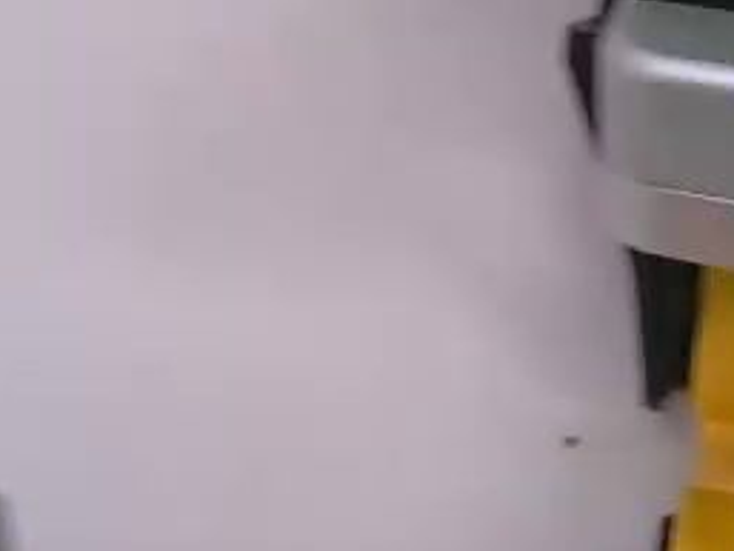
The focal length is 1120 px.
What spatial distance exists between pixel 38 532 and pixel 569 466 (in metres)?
0.12

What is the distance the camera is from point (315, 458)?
0.790 feet

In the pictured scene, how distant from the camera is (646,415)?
222 millimetres

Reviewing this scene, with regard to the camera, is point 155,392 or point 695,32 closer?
point 695,32

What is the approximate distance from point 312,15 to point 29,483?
0.12m

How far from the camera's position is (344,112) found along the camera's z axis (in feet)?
0.86

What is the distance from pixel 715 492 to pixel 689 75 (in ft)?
0.36

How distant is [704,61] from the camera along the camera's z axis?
100 mm

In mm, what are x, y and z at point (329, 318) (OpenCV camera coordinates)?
(-8, 9, 249)

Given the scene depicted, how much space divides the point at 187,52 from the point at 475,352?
0.11m

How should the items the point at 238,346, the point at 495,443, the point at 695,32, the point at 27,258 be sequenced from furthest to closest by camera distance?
the point at 27,258 → the point at 238,346 → the point at 495,443 → the point at 695,32

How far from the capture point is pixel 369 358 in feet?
0.80

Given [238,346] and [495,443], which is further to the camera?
[238,346]

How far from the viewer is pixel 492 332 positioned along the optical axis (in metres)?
0.24

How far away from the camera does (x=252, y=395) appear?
249mm

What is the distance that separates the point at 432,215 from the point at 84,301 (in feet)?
0.28

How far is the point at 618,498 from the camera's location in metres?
0.22

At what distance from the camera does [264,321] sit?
253mm

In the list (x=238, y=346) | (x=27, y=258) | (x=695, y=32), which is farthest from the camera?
(x=27, y=258)

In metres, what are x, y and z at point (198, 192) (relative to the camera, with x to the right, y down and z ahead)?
(-0.039, -0.020, 0.267)

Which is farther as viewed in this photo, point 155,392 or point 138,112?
point 138,112

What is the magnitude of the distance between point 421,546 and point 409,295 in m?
0.05

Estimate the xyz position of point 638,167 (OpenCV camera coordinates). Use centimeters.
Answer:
(2.7, -1.1, 11.1)
